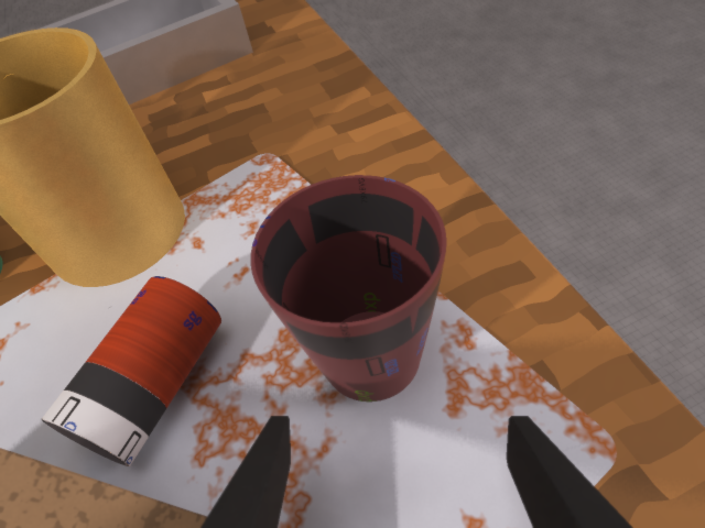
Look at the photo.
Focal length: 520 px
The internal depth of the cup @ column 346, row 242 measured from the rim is 0.06m.
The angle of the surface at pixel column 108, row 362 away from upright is 87 degrees.
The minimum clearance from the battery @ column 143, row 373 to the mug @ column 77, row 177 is 0.03m.
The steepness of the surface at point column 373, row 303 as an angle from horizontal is 81 degrees.
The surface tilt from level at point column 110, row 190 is 90 degrees.
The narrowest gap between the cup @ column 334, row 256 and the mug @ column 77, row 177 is 0.09m.
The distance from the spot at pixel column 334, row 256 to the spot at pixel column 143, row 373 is 0.08m.
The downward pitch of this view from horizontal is 51 degrees.
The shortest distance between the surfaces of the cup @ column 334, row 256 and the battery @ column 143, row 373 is 0.04m.
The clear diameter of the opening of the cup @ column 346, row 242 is 0.05m.
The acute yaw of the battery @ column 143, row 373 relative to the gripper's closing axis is 68 degrees.
